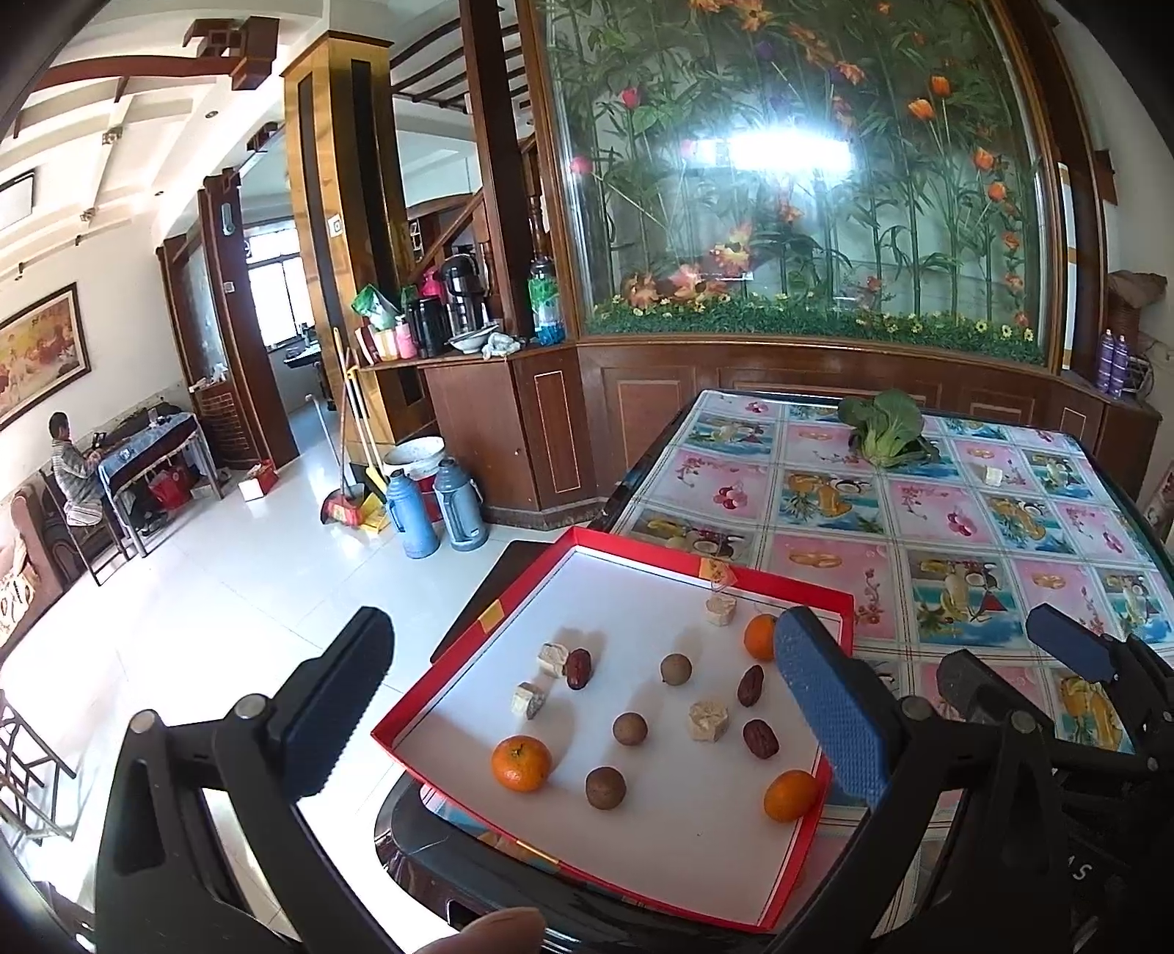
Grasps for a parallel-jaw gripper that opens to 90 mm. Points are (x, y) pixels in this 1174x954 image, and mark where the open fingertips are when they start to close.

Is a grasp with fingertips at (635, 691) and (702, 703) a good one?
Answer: No

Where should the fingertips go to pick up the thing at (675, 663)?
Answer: [[643, 670], [708, 683]]

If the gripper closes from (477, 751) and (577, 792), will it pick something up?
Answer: Yes

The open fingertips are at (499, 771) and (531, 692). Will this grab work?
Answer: No

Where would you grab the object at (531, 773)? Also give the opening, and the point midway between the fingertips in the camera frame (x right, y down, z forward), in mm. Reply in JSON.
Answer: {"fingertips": [[481, 787], [569, 754]], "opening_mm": 58, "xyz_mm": [-34, 172, 229]}

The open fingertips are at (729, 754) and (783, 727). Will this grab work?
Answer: Yes

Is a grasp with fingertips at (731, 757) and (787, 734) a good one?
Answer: Yes

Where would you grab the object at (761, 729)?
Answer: [[732, 756], [783, 729]]

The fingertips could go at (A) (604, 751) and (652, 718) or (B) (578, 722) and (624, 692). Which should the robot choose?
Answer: A

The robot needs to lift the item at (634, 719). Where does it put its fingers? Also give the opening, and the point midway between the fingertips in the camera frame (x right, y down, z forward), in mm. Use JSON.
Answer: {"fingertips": [[597, 737], [663, 735]], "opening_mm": 41, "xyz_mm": [30, 157, 248]}

